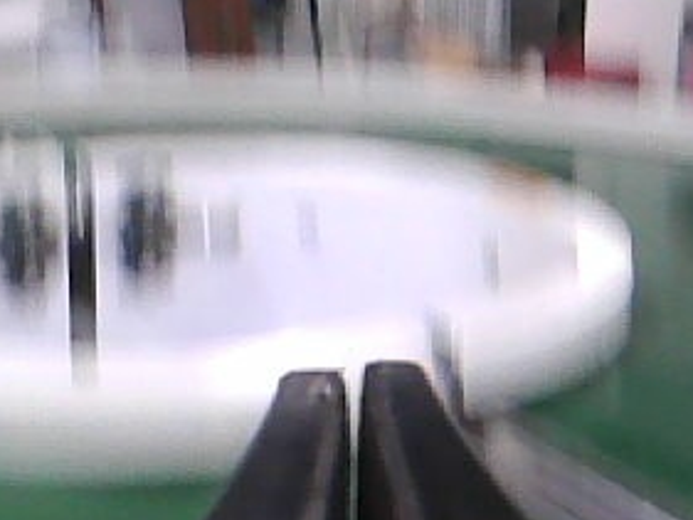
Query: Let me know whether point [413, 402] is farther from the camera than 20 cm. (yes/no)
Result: no
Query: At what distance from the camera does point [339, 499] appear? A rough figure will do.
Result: ~10 cm
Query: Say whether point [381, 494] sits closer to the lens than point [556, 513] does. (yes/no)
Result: yes
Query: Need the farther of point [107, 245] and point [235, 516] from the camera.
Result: point [107, 245]
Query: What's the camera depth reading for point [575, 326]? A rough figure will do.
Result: ~75 cm
